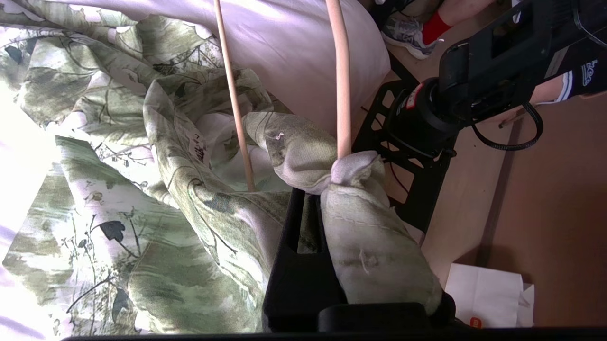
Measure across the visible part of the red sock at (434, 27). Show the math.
Actual size: about 10.1 cm
Endpoints: (423, 38), (442, 20)
Size in pixels = sqrt((442 - 423)^2 + (38 - 20)^2) = 26 px
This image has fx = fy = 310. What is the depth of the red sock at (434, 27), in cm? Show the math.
Distance = focal length * actual size / size in pixels = 310 * 10.1 / 26 = 120.4 cm
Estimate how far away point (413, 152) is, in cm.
46.9
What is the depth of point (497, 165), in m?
1.421
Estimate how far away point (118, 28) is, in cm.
34.3
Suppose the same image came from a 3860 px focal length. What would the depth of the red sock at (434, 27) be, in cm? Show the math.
Distance = focal length * actual size / size in pixels = 3860 * 10.1 / 26 = 1499.5 cm
